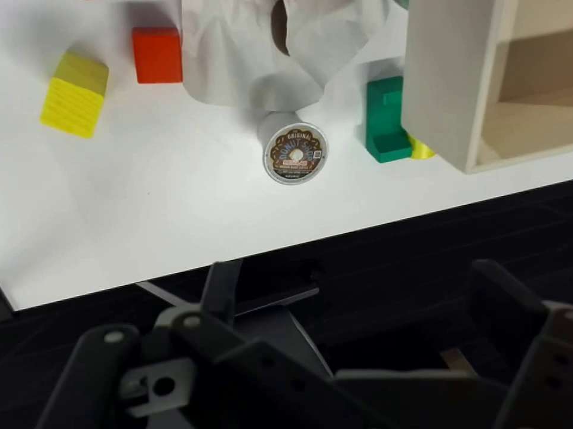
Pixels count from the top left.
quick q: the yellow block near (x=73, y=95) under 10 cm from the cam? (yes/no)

No.

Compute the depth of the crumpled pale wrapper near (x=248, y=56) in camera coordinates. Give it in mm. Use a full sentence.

Measured from the camera, the crumpled pale wrapper near (x=248, y=56) is 301 mm away.

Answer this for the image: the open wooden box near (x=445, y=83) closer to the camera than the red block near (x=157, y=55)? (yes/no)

Yes.

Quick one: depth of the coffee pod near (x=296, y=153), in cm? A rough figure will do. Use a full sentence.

The coffee pod near (x=296, y=153) sits 31 cm from the camera.

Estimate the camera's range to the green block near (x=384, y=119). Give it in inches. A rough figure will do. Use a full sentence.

The distance from the camera to the green block near (x=384, y=119) is 14 in.

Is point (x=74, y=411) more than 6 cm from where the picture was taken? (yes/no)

Yes.

